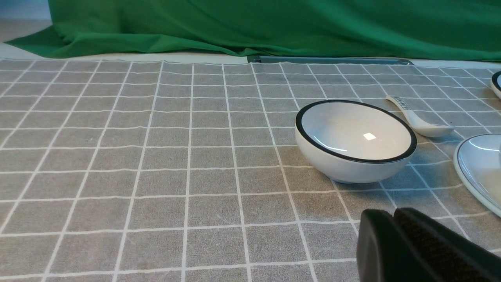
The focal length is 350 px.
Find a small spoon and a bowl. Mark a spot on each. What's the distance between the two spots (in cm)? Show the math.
Small spoon: at (430, 130), depth ≈ 42.4 cm
Bowl: at (357, 142), depth ≈ 37.2 cm
Offset in the image plane ≈ 10.3 cm
Depth offset = 42.4 - 37.2 = 5.2 cm
Distance = √(offset in the image plane² + depth offset²) = √(10.3² + 5.2²) = 11.5 cm
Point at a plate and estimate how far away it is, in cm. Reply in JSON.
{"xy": [477, 155], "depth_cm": 38.7}
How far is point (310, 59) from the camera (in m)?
0.620
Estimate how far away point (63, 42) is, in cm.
57.4
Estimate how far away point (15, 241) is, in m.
0.272
